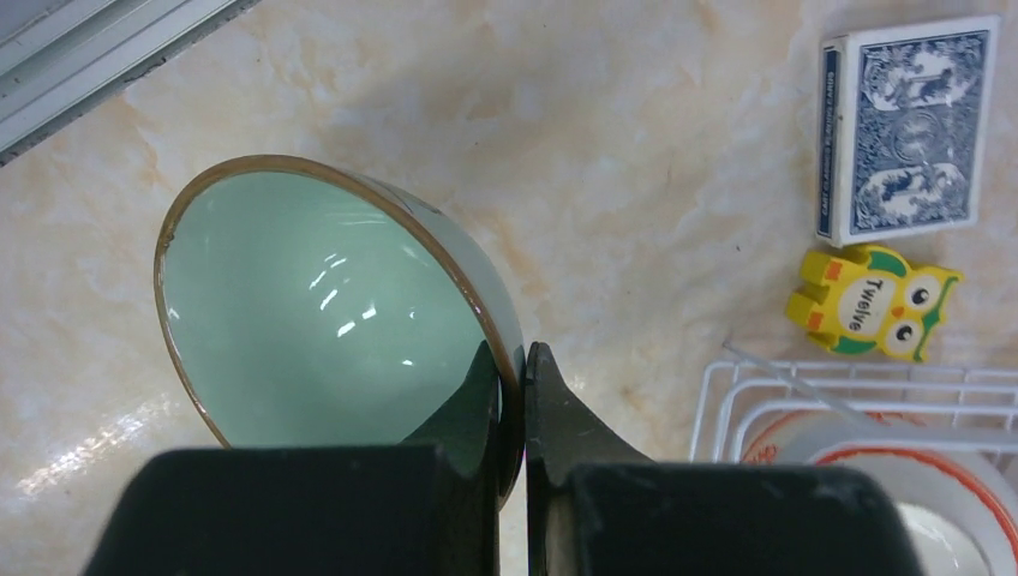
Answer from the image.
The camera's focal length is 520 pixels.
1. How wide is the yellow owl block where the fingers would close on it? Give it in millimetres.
65
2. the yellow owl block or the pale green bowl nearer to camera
pale green bowl
